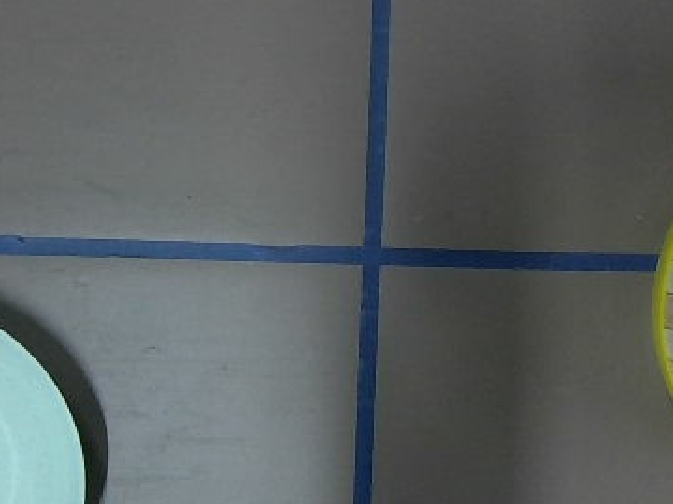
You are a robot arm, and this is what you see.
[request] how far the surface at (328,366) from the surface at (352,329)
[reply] ~25mm
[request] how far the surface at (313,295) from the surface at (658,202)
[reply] ~200mm
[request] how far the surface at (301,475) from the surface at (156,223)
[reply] ~164mm
